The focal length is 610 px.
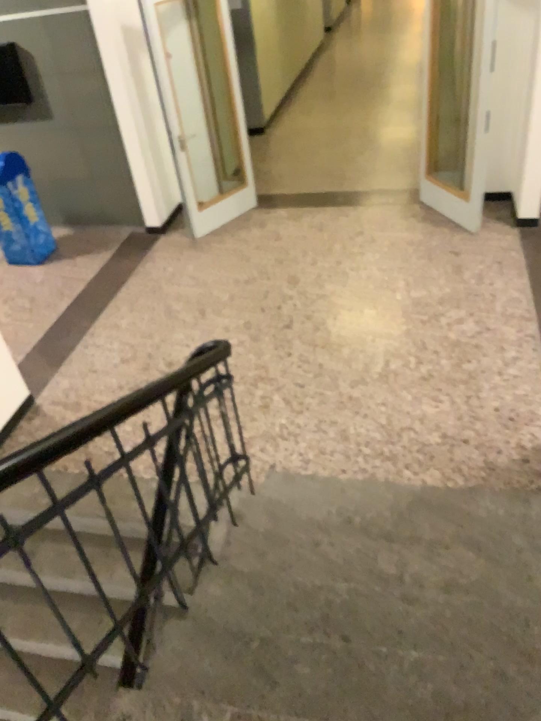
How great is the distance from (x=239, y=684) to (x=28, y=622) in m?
1.64

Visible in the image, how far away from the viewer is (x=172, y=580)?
7.58 ft

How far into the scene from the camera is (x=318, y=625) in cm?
208

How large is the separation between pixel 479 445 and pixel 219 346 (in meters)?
1.74

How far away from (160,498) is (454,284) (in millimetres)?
3464

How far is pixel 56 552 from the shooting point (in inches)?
130

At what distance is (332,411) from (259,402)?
0.50 meters

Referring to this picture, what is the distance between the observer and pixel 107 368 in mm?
4523

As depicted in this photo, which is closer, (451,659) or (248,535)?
(451,659)

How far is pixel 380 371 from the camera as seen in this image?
4160 mm

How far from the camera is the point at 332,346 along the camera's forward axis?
4453mm

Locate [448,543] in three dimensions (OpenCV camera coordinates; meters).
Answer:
(0.75, 0.80, 2.55)

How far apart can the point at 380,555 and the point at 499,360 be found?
2099mm

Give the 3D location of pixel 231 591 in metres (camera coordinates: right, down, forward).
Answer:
(-0.14, 0.90, 2.28)

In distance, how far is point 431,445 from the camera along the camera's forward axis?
11.7 ft

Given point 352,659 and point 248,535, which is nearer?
point 352,659

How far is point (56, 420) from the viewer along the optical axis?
13.4 feet

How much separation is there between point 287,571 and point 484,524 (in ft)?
3.11

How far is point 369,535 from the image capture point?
2639 mm

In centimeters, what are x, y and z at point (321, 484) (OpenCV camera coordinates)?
(28, 70, 322)
